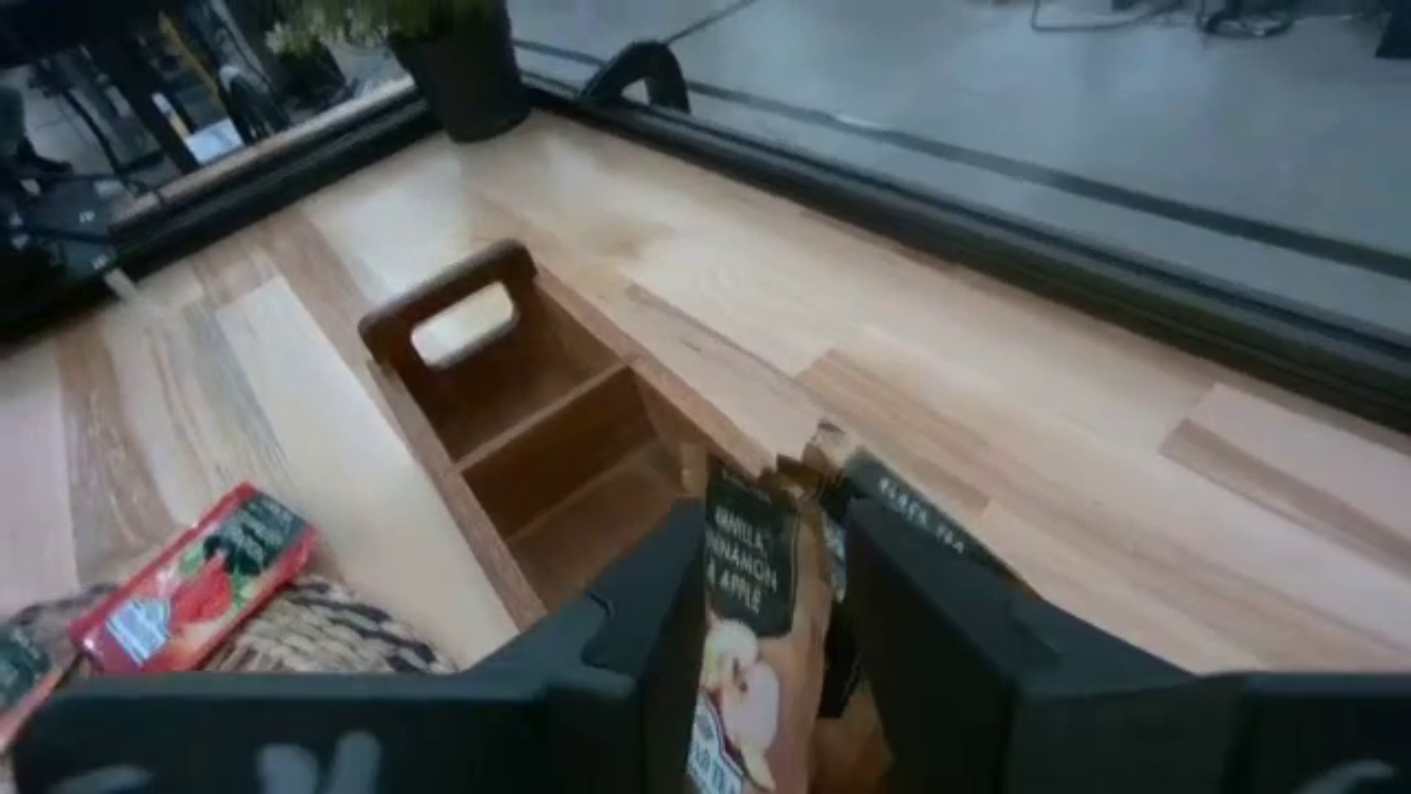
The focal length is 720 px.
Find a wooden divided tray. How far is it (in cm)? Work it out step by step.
Location: (545, 431)
Endpoints: (435, 477), (631, 363)
Span in pixels = √((631 - 435)² + (477 - 363)²) = 227 px
Physical span ≈ 7.0 cm
Distance = focal length × physical span / span in pixels = 720 × 7.0 / 227 = 22.2 cm
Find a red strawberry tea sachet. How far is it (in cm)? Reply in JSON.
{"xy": [164, 620], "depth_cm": 24.4}
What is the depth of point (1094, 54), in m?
2.23
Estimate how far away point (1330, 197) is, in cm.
150.8
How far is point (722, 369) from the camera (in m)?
0.30
